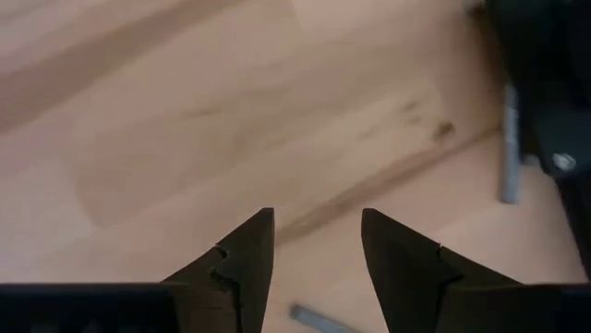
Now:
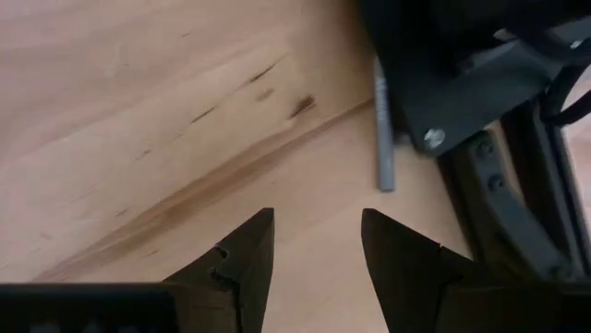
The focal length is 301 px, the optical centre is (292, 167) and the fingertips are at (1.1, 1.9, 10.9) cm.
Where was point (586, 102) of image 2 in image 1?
out of view
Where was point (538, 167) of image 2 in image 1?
out of view
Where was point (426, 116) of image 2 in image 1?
[556, 141]
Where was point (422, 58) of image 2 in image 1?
[557, 93]
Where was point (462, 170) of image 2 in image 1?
[584, 192]
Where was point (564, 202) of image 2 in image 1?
out of view
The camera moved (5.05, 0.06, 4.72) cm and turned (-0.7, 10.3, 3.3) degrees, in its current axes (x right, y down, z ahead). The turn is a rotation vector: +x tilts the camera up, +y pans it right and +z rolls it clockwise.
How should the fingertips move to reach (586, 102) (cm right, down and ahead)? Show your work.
In image 1: out of view, so can't triangulate
Estimated depth ≈ 14.1 cm
Right of the camera ≈ 14.0 cm
Down from the camera ≈ -3.1 cm
From the fingertips = (right, down, depth) − fingertips = (14.0, -3.1, 14.1) − (1.1, 1.9, 10.9) = (12.9, -5.0, 3.2) cm
Between the fingers? no
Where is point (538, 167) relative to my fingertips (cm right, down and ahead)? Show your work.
In image 1: out of view, so can't triangulate
Estimated depth ≈ 17.7 cm
Right of the camera ≈ 14.7 cm
Down from the camera ≈ 0.0 cm
From the fingertips = (right, down, depth) − fingertips = (14.7, 0.0, 17.7) − (1.1, 1.9, 10.9) = (13.6, -1.9, 6.8) cm
Between the fingers? no
